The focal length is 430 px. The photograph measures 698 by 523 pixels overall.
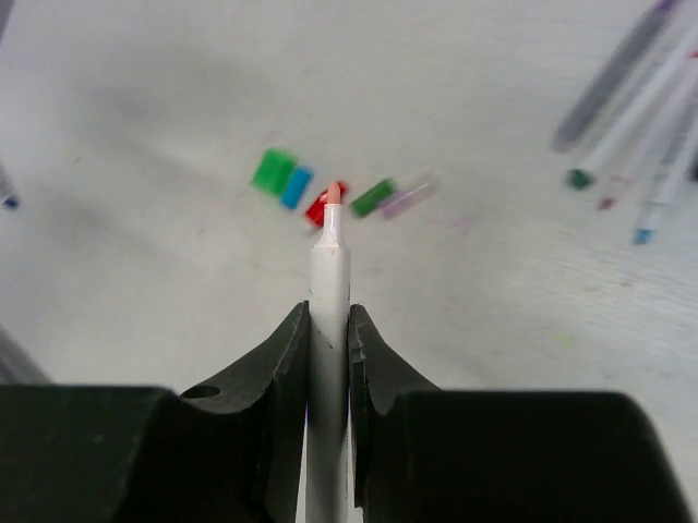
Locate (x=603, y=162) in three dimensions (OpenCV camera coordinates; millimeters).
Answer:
(132, -55, 220)

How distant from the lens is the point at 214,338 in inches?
13.09

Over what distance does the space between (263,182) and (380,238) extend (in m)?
0.101

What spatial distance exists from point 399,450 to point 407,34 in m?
0.309

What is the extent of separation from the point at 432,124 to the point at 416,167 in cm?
2.9

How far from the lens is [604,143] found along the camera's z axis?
21.9cm

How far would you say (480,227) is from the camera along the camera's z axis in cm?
25.3

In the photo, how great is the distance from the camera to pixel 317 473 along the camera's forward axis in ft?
0.418

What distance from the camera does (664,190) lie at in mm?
206

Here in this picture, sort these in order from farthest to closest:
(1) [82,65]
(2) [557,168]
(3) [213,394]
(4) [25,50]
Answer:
(4) [25,50]
(1) [82,65]
(2) [557,168]
(3) [213,394]

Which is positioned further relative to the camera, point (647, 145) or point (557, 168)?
point (557, 168)

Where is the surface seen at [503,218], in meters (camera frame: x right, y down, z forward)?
(0.089, -0.029, 0.248)

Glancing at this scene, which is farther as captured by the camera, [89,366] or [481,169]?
[89,366]

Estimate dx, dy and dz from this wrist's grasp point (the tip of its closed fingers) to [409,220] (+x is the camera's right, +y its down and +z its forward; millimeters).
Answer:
(45, -47, 124)

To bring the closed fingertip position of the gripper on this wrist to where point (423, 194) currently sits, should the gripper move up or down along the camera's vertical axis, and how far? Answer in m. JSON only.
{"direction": "up", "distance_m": 0.063}

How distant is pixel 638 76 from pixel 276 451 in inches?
10.24

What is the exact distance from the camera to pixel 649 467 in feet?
0.102

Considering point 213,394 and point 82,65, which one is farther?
point 82,65

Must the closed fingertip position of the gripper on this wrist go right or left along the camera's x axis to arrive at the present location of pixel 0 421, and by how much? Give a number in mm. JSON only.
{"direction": "left", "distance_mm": 21}

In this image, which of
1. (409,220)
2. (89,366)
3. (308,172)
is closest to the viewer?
(409,220)

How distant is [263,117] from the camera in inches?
13.25

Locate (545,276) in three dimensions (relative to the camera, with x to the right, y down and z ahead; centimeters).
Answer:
(10.8, 0.5, 23.4)

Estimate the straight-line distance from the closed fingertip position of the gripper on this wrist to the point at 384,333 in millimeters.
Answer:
128

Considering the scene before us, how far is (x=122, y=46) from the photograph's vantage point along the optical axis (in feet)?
1.408

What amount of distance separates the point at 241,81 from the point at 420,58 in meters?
0.154

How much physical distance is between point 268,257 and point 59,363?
0.873ft

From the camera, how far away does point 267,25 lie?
346mm
